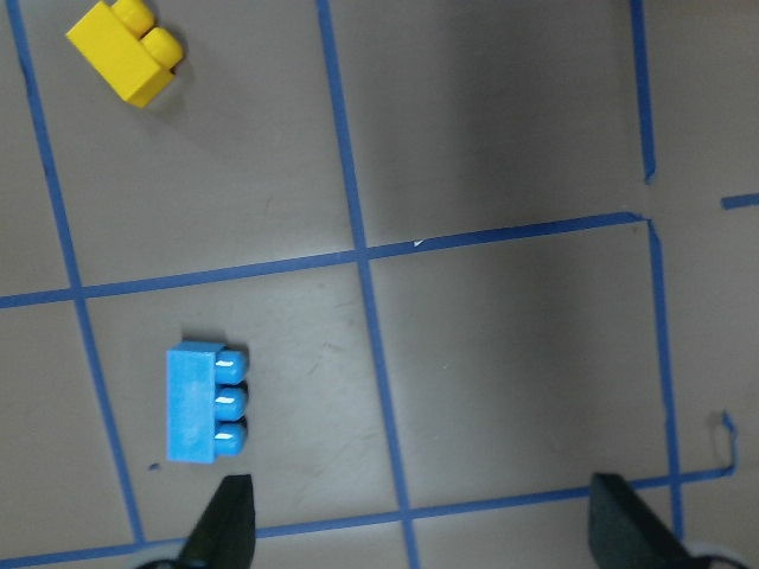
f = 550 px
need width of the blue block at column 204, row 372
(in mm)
About 61 mm.
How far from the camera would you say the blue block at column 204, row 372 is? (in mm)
About 440 mm.
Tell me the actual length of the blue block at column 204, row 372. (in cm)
About 9.8 cm.
